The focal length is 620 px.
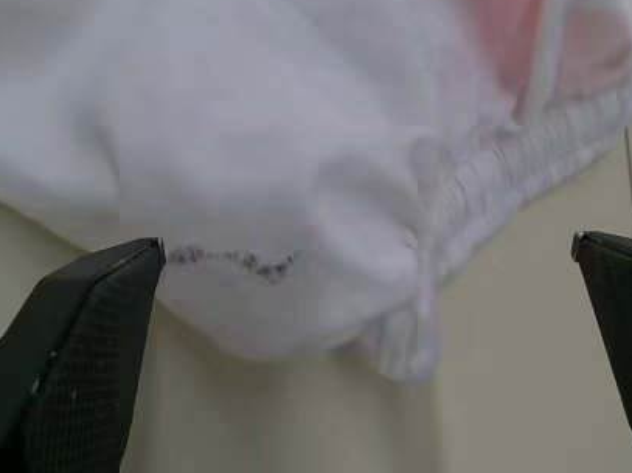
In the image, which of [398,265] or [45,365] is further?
[398,265]

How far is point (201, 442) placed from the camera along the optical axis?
0.426 feet

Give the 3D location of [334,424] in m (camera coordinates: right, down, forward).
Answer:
(0.004, 0.045, 0.149)

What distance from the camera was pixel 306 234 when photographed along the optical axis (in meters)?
0.110

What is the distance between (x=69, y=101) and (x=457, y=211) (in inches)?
4.22

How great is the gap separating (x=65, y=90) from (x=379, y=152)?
0.062 metres

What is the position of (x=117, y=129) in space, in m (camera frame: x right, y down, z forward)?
(-0.037, -0.020, 0.111)

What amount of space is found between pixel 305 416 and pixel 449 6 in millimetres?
107

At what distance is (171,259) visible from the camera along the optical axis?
0.365 ft

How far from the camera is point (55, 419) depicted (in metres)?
0.063

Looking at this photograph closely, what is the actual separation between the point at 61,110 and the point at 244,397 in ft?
0.233

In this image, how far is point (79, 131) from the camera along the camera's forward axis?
11.0 centimetres

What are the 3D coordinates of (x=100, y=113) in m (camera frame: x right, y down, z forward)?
(-0.039, -0.022, 0.110)

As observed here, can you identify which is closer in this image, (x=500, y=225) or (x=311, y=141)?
(x=311, y=141)

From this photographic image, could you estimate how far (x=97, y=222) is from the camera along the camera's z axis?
11.5 centimetres

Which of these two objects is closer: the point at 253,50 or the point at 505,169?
the point at 253,50

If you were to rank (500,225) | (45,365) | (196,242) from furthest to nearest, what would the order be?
1. (500,225)
2. (196,242)
3. (45,365)

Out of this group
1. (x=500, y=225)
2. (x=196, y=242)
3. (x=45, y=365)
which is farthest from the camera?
(x=500, y=225)

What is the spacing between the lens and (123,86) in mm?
111

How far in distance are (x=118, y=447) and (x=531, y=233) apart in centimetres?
14.7

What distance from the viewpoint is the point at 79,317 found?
7.0 cm

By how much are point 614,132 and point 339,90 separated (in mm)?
135

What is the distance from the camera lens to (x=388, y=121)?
135 mm
